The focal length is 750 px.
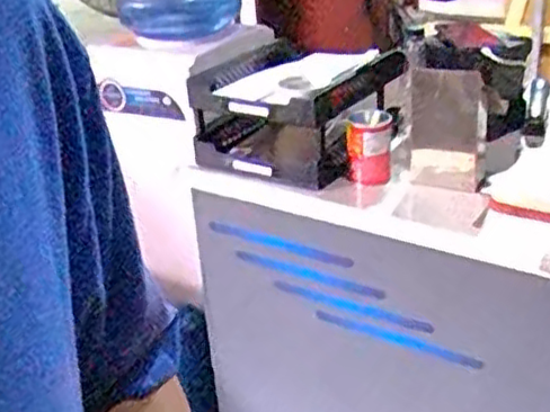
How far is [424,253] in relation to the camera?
1093 mm

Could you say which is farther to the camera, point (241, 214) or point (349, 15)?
point (349, 15)

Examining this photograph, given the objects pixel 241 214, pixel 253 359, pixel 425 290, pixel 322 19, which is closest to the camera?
pixel 425 290

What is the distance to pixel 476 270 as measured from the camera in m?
1.05

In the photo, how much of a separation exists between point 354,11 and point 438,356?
2.679ft

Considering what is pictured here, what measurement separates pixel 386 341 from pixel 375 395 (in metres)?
0.11

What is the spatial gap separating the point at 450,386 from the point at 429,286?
0.19 m

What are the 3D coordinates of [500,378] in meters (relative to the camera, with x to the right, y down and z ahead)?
(0.334, 0.256, 1.120)

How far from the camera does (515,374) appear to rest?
3.628 feet

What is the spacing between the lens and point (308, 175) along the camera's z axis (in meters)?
1.19

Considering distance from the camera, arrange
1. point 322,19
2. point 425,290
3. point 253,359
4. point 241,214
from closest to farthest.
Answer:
point 425,290
point 241,214
point 253,359
point 322,19

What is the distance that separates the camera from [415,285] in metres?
1.14

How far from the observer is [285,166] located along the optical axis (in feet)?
3.96

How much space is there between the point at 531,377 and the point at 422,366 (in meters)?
0.18

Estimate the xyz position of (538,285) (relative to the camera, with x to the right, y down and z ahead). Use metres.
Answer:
(0.344, 0.104, 0.991)

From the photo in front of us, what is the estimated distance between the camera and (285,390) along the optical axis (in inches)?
55.76

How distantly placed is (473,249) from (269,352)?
518 millimetres

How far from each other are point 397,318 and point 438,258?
162mm

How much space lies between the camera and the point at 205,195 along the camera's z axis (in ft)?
4.39

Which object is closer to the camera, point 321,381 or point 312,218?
point 312,218

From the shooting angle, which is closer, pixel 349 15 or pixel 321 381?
pixel 321 381

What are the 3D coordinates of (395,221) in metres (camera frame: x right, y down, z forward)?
(0.177, 0.022, 1.113)

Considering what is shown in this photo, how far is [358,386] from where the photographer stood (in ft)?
4.32
